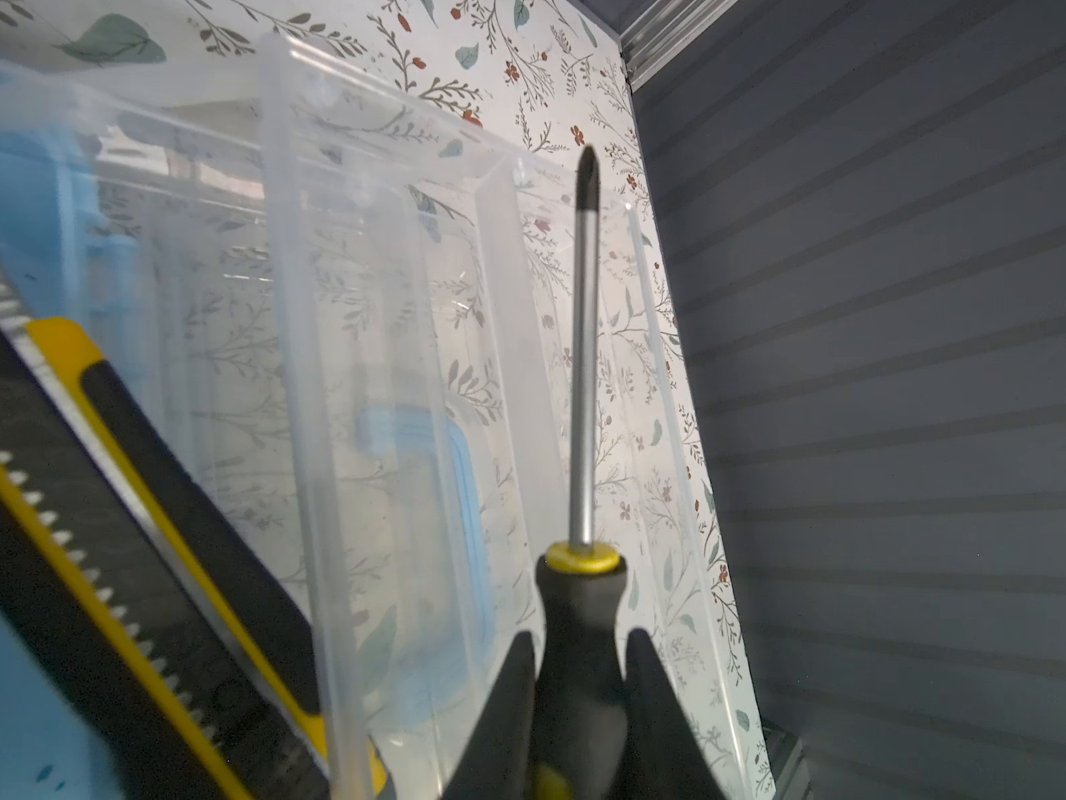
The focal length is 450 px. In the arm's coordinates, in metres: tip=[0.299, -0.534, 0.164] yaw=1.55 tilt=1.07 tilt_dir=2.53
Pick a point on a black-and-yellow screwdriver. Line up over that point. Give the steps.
Black-and-yellow screwdriver: at (581, 609)
Where the gripper would land: (328, 620)
Gap right in the picture ≈ -0.012 m, ignoring height (the point only appears right of the landing spot because of the viewpoint)
Gap up in the picture ≈ 0.011 m
Picture right, in the arm's axes = (cos(yaw), sin(yaw)) = (cos(1.55), sin(1.55)) = (0.021, 1.000)
Picture up, in the arm's axes = (-sin(yaw), cos(yaw)) = (-1.000, 0.021)
Move = gap right × picture right + gap up × picture up = -0.012 × (0.021, 1.000) + 0.011 × (-1.000, 0.021) = (-0.011, -0.012) m
Target = tip + move = (0.299, -0.534) + (-0.011, -0.012) = (0.288, -0.546) m
Distance to move = √((-0.011)² + (-0.012)²) = 0.016 m
Already lined up (within 0.02 m)? 0.016 < 0.02, so yes
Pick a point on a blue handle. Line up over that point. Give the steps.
Blue handle: at (453, 485)
Where the gripper would land: (328, 620)
Gap right in the picture ≈ 0.051 m
Gap up in the picture ≈ 0.058 m
Picture right, in the arm's axes = (cos(yaw), sin(yaw)) = (cos(1.55), sin(1.55)) = (0.021, 1.000)
Picture up, in the arm's axes = (-sin(yaw), cos(yaw)) = (-1.000, 0.021)
Move = gap right × picture right + gap up × picture up = 0.051 × (0.021, 1.000) + 0.058 × (-1.000, 0.021) = (-0.057, 0.052) m
Target = tip + move = (0.299, -0.534) + (-0.057, 0.052) = (0.242, -0.482) m
Distance to move = √((-0.057)² + 0.052²) = 0.077 m
Already lined up (within 0.02 m)? 0.077 ≥ 0.02, so no
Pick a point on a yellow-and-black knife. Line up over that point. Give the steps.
Yellow-and-black knife: at (112, 519)
Where the gripper would land: (328, 620)
Gap right in the picture ≈ -0.075 m
Gap up in the picture ≈ 0.025 m
Picture right, in the arm's axes = (cos(yaw), sin(yaw)) = (cos(1.55), sin(1.55)) = (0.021, 1.000)
Picture up, in the arm's axes = (-sin(yaw), cos(yaw)) = (-1.000, 0.021)
Move = gap right × picture right + gap up × picture up = -0.075 × (0.021, 1.000) + 0.025 × (-1.000, 0.021) = (-0.027, -0.074) m
Target = tip + move = (0.299, -0.534) + (-0.027, -0.074) = (0.272, -0.608) m
Distance to move = √((-0.027)² + (-0.074)²) = 0.079 m
Already lined up (within 0.02 m)? 0.079 ≥ 0.02, so no
